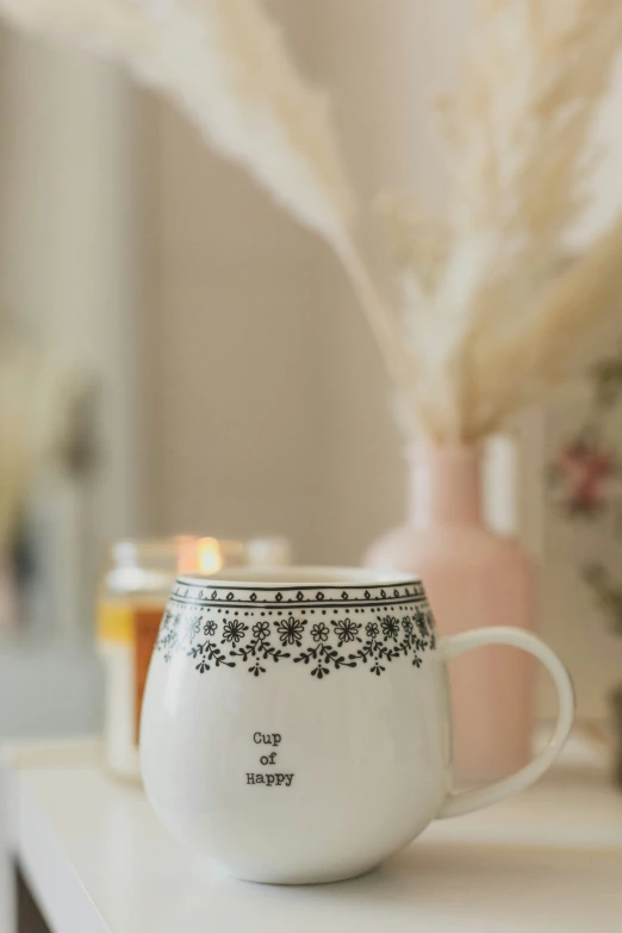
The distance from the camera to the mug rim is fifty-nine centimetres.
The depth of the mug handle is fifty-five centimetres.
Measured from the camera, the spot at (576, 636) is seventy-nine centimetres away.
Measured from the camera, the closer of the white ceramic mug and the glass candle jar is the white ceramic mug.
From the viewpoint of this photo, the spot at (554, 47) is sixty-three centimetres away.
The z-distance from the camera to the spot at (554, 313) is sixty-seven centimetres.
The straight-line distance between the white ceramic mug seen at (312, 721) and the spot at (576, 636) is thirty centimetres.
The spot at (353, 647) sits fifty-three centimetres from the camera.
